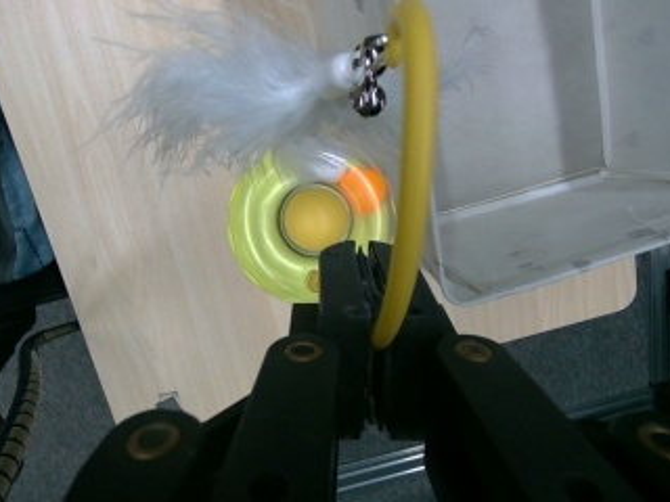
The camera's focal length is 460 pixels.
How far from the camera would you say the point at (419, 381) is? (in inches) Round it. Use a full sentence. Relative to the camera, the point at (419, 381) sits at a depth of 3 inches.
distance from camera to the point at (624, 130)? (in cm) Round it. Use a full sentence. The camera sees the point at (624, 130) at a depth of 46 centimeters.
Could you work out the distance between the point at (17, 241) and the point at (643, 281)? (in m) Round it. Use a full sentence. In the real scene, the point at (17, 241) and the point at (643, 281) are separated by 1.43 meters, point to point.
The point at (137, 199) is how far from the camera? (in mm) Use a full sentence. The depth of the point at (137, 199) is 428 millimeters.
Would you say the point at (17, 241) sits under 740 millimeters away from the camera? Yes.
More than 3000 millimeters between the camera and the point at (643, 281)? No.
